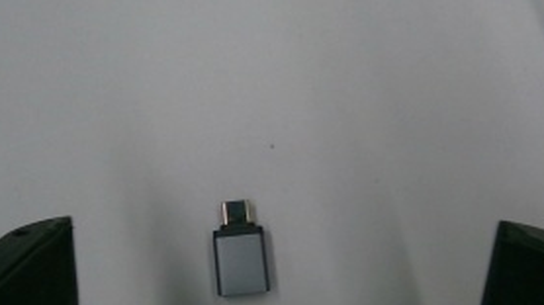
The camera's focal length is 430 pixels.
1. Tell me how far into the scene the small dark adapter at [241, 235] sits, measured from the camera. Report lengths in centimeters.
Maybe 12.0 cm.
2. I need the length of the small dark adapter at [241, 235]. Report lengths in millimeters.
Probably 26 mm.
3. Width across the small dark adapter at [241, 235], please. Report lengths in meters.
roughly 0.014 m
